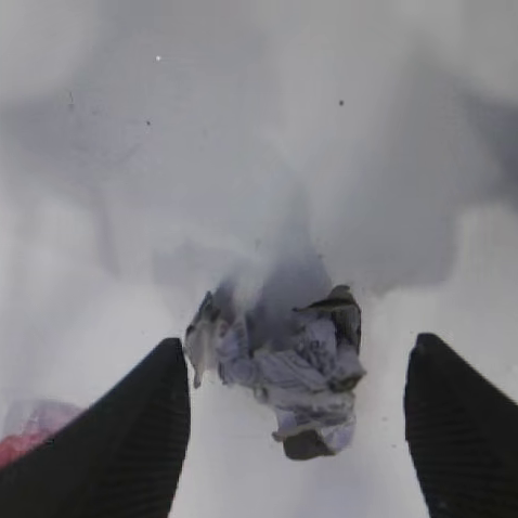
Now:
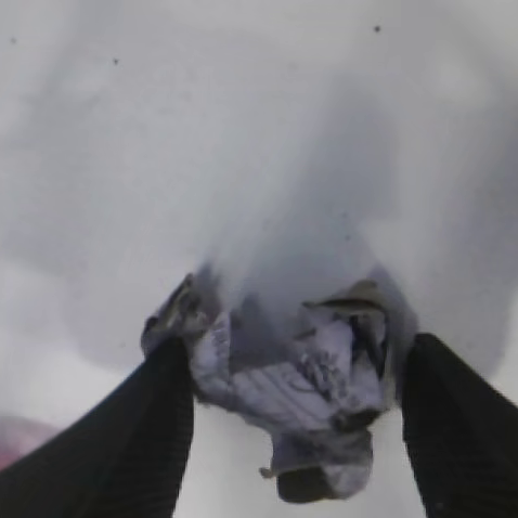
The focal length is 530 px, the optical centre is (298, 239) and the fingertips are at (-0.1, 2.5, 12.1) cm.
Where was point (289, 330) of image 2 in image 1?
[286, 328]
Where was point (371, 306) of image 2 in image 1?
[346, 303]
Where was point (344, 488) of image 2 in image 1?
[335, 445]
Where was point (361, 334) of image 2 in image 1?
[340, 327]
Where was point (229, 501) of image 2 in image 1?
[241, 464]
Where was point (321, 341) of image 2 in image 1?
[311, 334]
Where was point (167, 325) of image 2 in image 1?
[199, 329]
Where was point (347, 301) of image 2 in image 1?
[328, 301]
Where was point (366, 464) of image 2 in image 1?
[352, 423]
